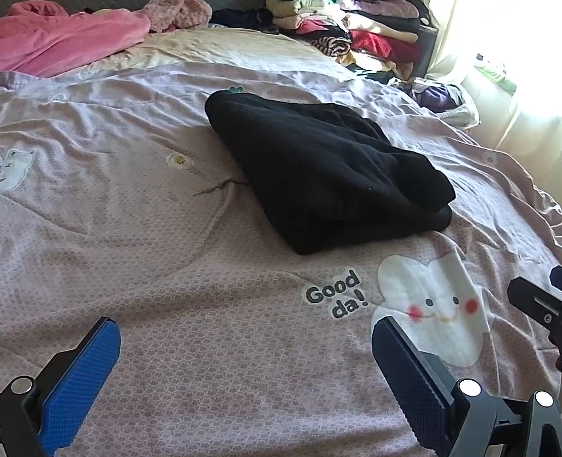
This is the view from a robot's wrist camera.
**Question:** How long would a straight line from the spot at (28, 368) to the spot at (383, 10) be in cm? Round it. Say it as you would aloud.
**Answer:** two hundred twelve centimetres

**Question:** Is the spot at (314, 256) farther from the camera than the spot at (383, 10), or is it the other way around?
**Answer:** the spot at (383, 10)

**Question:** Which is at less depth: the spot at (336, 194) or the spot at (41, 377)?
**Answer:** the spot at (41, 377)

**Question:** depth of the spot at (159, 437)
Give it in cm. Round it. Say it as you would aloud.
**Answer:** twelve centimetres

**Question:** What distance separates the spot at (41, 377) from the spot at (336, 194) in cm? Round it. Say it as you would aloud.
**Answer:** twenty centimetres

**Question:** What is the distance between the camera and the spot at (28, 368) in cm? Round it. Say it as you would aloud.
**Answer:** twelve centimetres

